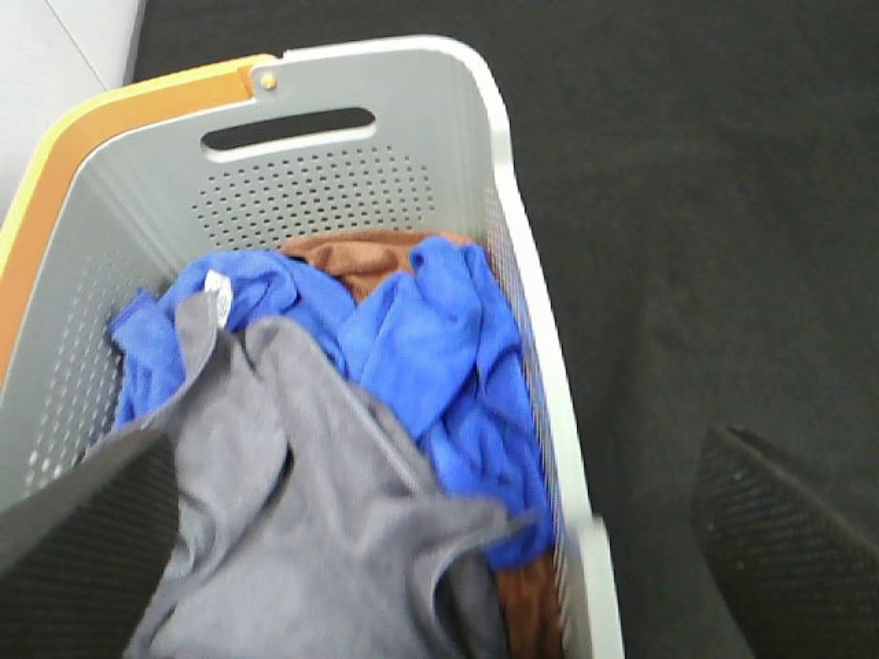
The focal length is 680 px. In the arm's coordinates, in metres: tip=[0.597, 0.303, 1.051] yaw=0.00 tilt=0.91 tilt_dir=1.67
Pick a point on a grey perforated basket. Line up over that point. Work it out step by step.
Grey perforated basket: at (508, 192)
Going straight down, the gripper lands at: (485, 627)
Gap right in the image ≈ 0.022 m
Gap up in the image ≈ 0.208 m
Image right, in the arm's axes = (cos(yaw), sin(yaw)) = (cos(0.00), sin(0.00)) = (1.000, 0.000)
Image up, in the arm's axes = (-sin(yaw), cos(yaw)) = (0.000, 1.000)
Move = gap right × image right + gap up × image up = 0.022 × (1.000, 0.000) + 0.208 × (0.000, 1.000) = (0.022, 0.208) m
Target = tip + move = (0.597, 0.303) + (0.022, 0.208) = (0.619, 0.511) m
Length of the move = √(0.022² + 0.208²) = 0.209 m
Lined up before moving (within 0.02 m)? 0.209 ≥ 0.02, so no
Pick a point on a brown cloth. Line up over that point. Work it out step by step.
Brown cloth: at (359, 257)
Going straight down, the gripper lands at: (485, 627)
Gap right in the image ≈ -0.087 m
Gap up in the image ≈ 0.252 m
Image right, in the arm's axes = (cos(yaw), sin(yaw)) = (cos(0.00), sin(0.00)) = (1.000, 0.000)
Image up, in the arm's axes = (-sin(yaw), cos(yaw)) = (0.000, 1.000)
Move = gap right × image right + gap up × image up = -0.087 × (1.000, 0.000) + 0.252 × (0.000, 1.000) = (-0.087, 0.252) m
Target = tip + move = (0.597, 0.303) + (-0.087, 0.252) = (0.510, 0.555) m
Length of the move = √((-0.087)² + 0.252²) = 0.267 m
Lined up before moving (within 0.02 m)? 0.267 ≥ 0.02, so no
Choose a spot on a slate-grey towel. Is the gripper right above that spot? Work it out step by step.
Slate-grey towel: at (297, 508)
Going straight down, the gripper lands at: (485, 627)
Gap right in the image ≈ -0.095 m
Gap up in the image ≈ 0.054 m
Image right, in the arm's axes = (cos(yaw), sin(yaw)) = (cos(0.00), sin(0.00)) = (1.000, 0.000)
Image up, in the arm's axes = (-sin(yaw), cos(yaw)) = (0.000, 1.000)
Move = gap right × image right + gap up × image up = -0.095 × (1.000, 0.000) + 0.054 × (0.000, 1.000) = (-0.095, 0.054) m
Target = tip + move = (0.597, 0.303) + (-0.095, 0.054) = (0.502, 0.357) m
Length of the move = √((-0.095)² + 0.054²) = 0.109 m
Lined up (within 0.02 m)? 0.109 ≥ 0.02, so no
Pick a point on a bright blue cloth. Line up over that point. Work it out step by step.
Bright blue cloth: at (426, 356)
Going straight down, the gripper lands at: (485, 627)
Gap right in the image ≈ -0.031 m
Gap up in the image ≈ 0.146 m
Image right, in the arm's axes = (cos(yaw), sin(yaw)) = (cos(0.00), sin(0.00)) = (1.000, 0.000)
Image up, in the arm's axes = (-sin(yaw), cos(yaw)) = (0.000, 1.000)
Move = gap right × image right + gap up × image up = -0.031 × (1.000, 0.000) + 0.146 × (0.000, 1.000) = (-0.031, 0.146) m
Target = tip + move = (0.597, 0.303) + (-0.031, 0.146) = (0.566, 0.449) m
Length of the move = √((-0.031)² + 0.146²) = 0.149 m
Lined up before moving (within 0.02 m)? 0.149 ≥ 0.02, so no
